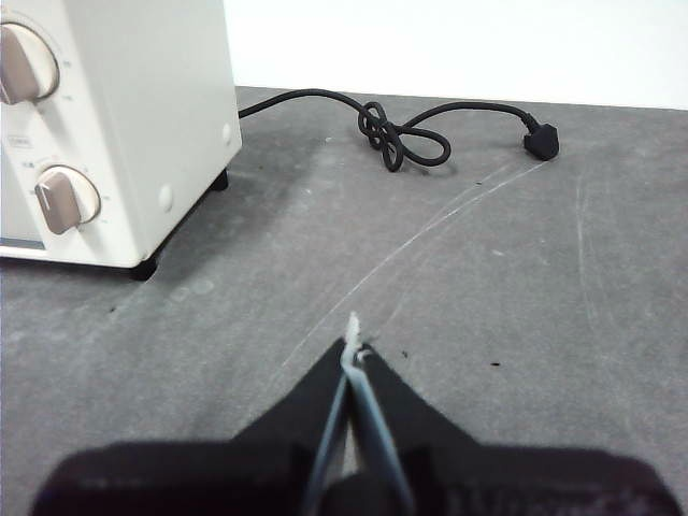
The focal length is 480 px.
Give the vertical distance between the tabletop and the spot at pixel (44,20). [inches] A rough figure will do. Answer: 7 inches
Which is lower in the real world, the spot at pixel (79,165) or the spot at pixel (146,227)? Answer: the spot at pixel (146,227)
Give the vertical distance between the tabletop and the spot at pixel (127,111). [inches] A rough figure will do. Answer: 5 inches
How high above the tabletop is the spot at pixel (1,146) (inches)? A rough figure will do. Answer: 4 inches
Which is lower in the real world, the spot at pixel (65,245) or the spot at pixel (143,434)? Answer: the spot at pixel (143,434)
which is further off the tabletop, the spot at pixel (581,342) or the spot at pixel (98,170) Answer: the spot at pixel (98,170)
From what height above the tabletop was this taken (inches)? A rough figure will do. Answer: 8 inches
